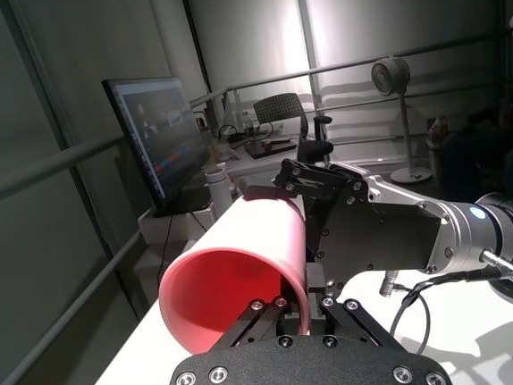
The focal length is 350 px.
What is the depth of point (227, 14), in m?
2.946
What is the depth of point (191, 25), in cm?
301.4
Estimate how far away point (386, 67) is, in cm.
241.0
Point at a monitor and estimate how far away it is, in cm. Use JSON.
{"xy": [152, 107], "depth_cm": 109.9}
